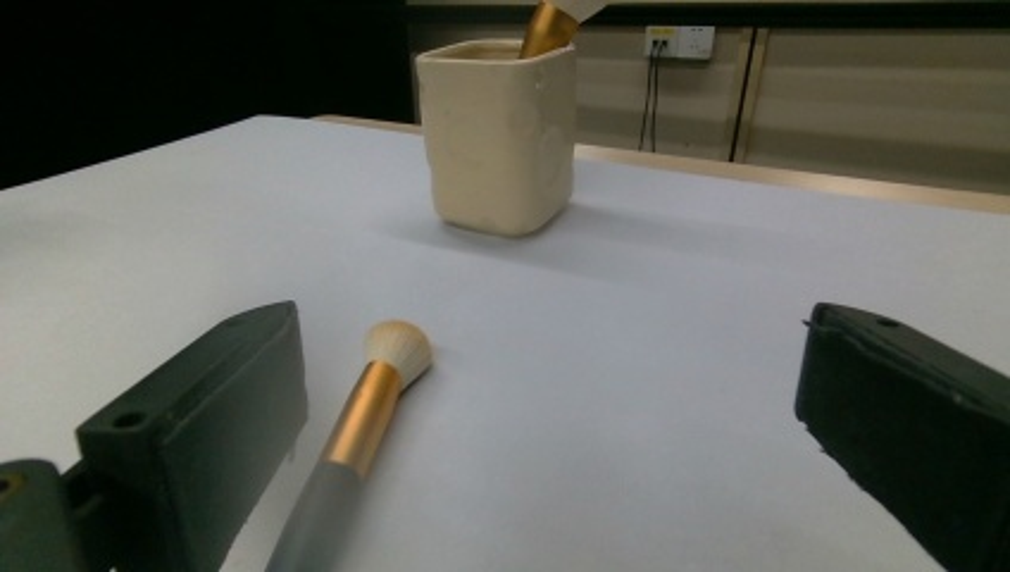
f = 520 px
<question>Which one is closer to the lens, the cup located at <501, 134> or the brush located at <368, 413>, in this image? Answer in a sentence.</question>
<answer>Between the cup located at <501, 134> and the brush located at <368, 413>, the one closer to the camera is the brush.</answer>
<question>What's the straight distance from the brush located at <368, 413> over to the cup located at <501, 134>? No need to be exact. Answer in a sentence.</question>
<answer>The Euclidean distance from the brush located at <368, 413> to the cup located at <501, 134> measures 0.18 m.</answer>
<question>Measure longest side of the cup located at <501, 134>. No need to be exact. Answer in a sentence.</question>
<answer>The longest side of the cup located at <501, 134> is approximately 0.13 m.</answer>
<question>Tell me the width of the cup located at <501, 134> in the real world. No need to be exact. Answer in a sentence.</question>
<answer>The cup located at <501, 134> has a width of 0.09 m.</answer>
